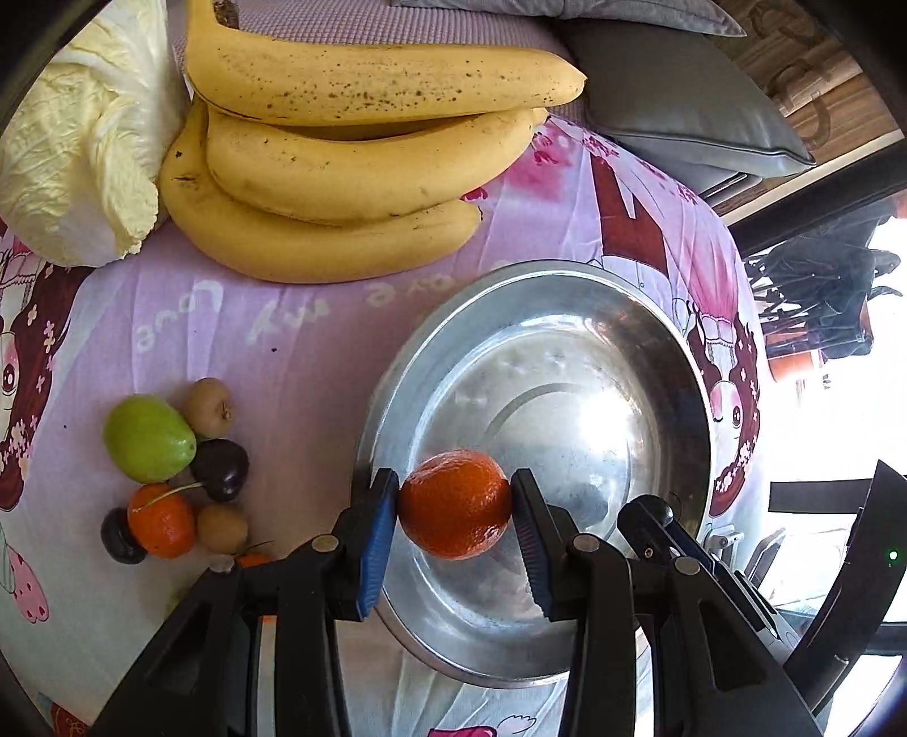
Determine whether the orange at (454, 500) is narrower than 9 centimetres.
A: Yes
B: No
A
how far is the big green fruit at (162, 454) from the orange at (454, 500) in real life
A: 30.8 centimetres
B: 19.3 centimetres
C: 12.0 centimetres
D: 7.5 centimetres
C
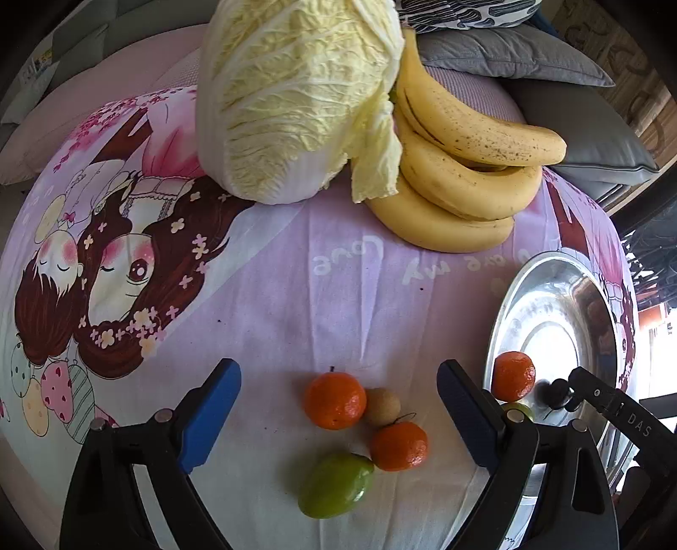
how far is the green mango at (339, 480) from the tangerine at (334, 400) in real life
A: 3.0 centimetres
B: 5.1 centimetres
B
